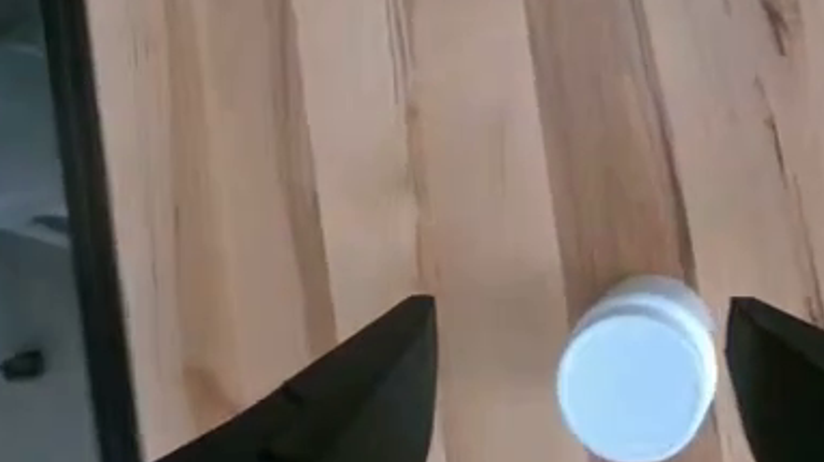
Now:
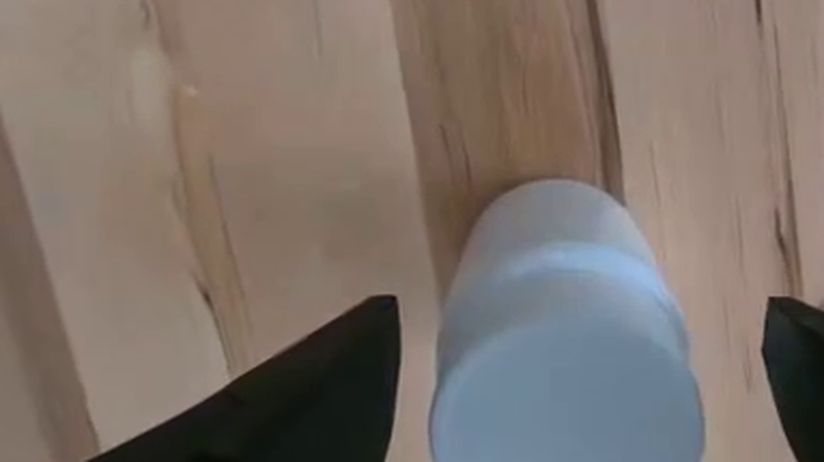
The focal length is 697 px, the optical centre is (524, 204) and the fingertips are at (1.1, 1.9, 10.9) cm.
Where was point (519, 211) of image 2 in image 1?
[621, 290]
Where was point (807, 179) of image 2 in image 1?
out of view
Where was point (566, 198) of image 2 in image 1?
[652, 281]
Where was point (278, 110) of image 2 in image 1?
[478, 233]
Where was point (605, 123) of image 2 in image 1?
[682, 237]
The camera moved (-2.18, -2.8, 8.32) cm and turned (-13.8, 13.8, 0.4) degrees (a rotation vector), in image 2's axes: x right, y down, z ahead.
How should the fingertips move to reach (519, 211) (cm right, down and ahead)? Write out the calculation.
In image 1: (621, 290)
Lens distortion: small
Corrected for the turn = (621, 290) rotated by (13.8, -13.8, -0.4) degrees = (451, 120)
Shift in y = 120 - 211 = -91 px
Pixels from centre = 120 - 204 = -84 px
Depth = (focal length * move down - pixels from centre * move ahead) / shift = (697 * (-2.8) - (-84) * 8.32) / (-91) = (-1951.6 - (-698.88)) / (-91) = -1252.72 / (-91) = 13.8 cm
Right of the camera = (x - centre x) * depth / focal length = (519 - 524) * 13.8 / 697 = -0.1 cm
Down from the camera = (y - centre y) * depth / focal length = (211 - 204) * 13.8 / 697 = 0.1 cm
Offset = (right, down, depth) - fingertips = (-0.1, 0.1, 13.8) - (1.1, 1.9, 10.9) = (-1.2, -1.8, 2.9) cm
Between the fingers? no
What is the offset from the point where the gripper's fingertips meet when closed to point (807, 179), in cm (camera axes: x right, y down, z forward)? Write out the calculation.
In image 1: out of view, so can't triangulate
Estimated depth: about 15.4 cm
Right of the camera = (x - centre x) * depth / focal length = (807 - 524) * 15.4 / 697 = 6.3 cm
Down from the camera = (y - centre y) * depth / focal length = (179 - 204) * 15.4 / 697 = -0.6 cm
Offset = (right, down, depth) - fingertips = (6.3, -0.6, 15.4) - (1.1, 1.9, 10.9) = (5.2, -2.5, 4.5) cm
Between the fingers? no
